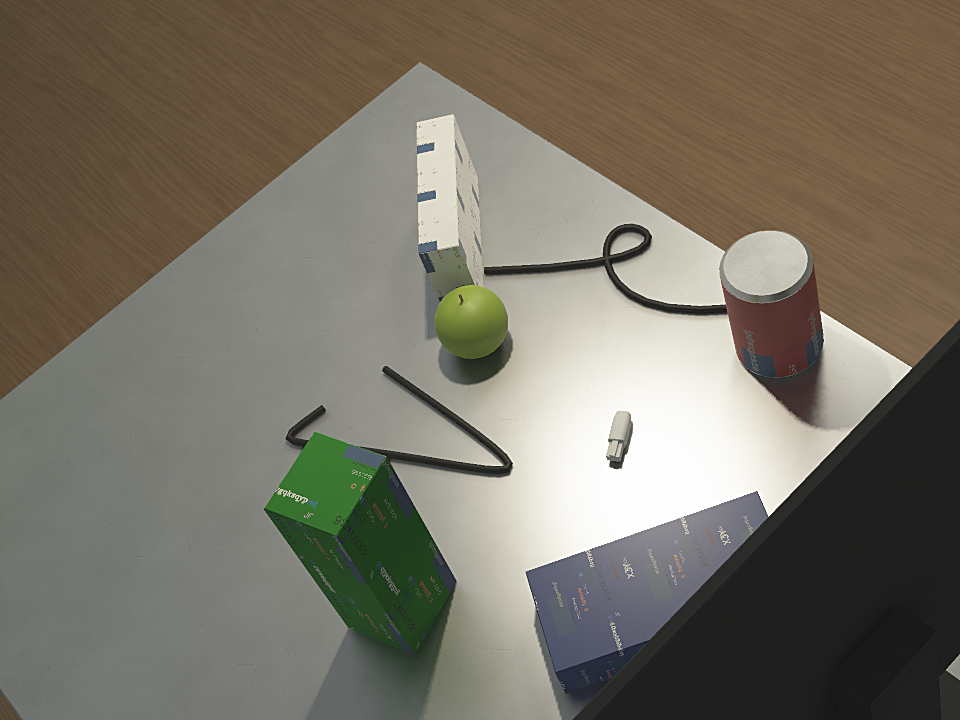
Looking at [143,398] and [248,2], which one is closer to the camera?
[143,398]

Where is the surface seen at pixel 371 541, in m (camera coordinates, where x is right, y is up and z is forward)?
(-0.079, -0.131, 1.106)

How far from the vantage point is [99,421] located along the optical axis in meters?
1.445

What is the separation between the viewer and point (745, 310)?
121.1cm

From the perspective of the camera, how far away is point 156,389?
1.451m

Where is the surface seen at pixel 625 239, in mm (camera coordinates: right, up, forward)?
(134, 111, 1411)

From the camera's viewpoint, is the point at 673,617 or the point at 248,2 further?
the point at 248,2

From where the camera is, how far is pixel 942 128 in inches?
87.90

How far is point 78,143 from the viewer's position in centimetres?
273.1

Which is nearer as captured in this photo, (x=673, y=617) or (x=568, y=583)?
(x=673, y=617)

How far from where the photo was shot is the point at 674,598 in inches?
44.84

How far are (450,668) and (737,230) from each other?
3.867 ft

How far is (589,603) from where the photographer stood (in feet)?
3.788

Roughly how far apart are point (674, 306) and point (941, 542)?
535 mm

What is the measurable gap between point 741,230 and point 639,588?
115.4 cm

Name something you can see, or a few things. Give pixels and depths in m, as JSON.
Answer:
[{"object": "plug", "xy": [618, 435], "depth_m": 1.267}]

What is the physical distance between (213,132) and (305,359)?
1324 millimetres

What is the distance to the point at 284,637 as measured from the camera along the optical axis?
1.251 metres
